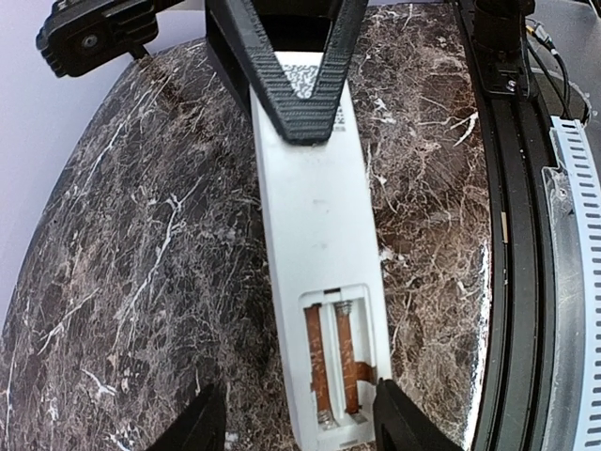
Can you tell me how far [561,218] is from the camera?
0.21 meters

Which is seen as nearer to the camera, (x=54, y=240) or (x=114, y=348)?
(x=114, y=348)

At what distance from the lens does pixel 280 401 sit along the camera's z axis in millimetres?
236

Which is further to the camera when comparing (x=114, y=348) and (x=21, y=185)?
(x=21, y=185)

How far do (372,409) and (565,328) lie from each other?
8.10 inches

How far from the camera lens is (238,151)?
0.37 m

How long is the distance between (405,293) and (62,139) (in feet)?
2.30

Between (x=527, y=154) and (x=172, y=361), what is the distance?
40.3 centimetres

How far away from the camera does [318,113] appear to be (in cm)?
10.1

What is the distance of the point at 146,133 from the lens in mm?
460

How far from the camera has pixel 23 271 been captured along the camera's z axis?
44.2 centimetres

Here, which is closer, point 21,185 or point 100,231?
point 100,231

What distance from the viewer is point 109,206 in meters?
0.41

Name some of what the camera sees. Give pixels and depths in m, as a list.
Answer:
- remote control [318,236]: 0.100 m

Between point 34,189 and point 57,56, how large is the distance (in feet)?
1.90

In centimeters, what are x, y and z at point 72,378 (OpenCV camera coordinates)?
(-27.6, 19.0, 30.9)

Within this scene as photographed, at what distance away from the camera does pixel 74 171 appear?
505mm

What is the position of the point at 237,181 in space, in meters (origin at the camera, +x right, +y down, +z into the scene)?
(-0.061, -0.049, 0.350)
